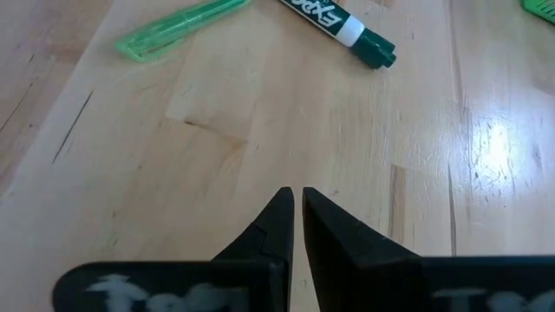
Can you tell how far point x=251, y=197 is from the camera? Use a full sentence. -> Point x=251, y=197 has a depth from the camera of 13.7 centimeters.
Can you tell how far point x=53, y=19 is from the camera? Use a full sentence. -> Point x=53, y=19 has a depth from the camera of 13.7 centimeters.
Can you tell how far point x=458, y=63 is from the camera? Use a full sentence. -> Point x=458, y=63 has a depth from the camera of 21.8 centimeters.
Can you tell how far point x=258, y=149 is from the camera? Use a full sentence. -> Point x=258, y=149 has a depth from the camera of 14.6 centimeters.
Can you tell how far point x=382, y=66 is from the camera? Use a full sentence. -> Point x=382, y=66 has a depth from the camera of 19.3 centimeters.
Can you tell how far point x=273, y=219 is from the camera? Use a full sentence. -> Point x=273, y=219 has a depth from the camera of 7.6 centimeters.
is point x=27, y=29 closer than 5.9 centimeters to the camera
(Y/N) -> N.
